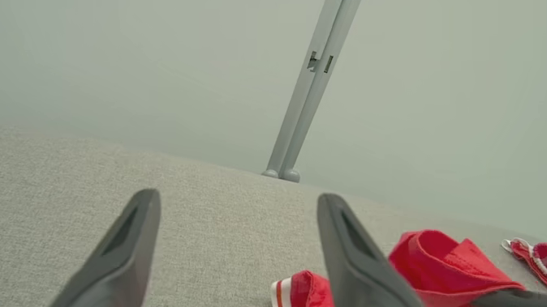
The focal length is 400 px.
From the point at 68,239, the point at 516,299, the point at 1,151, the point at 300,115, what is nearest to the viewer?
the point at 516,299

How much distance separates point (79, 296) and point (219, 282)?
236 mm

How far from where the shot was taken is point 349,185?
0.911 metres

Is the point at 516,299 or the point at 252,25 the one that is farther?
the point at 252,25

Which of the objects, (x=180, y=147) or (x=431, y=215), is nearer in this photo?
(x=431, y=215)

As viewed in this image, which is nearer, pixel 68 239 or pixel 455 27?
pixel 68 239

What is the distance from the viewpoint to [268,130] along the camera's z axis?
0.804 m

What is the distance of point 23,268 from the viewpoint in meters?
0.239

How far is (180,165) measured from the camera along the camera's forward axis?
0.454 metres

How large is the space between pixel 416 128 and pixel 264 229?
613 mm

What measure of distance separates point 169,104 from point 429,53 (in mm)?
517

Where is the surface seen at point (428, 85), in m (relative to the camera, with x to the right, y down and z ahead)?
(0.310, -0.137, 0.853)

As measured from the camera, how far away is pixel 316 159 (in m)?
0.868

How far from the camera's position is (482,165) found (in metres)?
0.973

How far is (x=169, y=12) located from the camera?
67.5 centimetres

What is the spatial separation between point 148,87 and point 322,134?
1.193 ft

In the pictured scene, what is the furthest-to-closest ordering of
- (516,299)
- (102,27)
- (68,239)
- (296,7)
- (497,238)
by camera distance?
(296,7), (102,27), (497,238), (68,239), (516,299)

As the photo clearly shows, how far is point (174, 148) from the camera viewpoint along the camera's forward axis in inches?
30.38

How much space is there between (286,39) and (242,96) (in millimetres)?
131

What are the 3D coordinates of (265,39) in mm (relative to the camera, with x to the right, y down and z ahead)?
(-16, -206, 732)

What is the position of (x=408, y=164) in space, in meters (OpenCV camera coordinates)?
(0.299, 0.026, 0.926)

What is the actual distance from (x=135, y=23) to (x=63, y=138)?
0.315m

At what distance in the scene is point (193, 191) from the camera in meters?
0.400
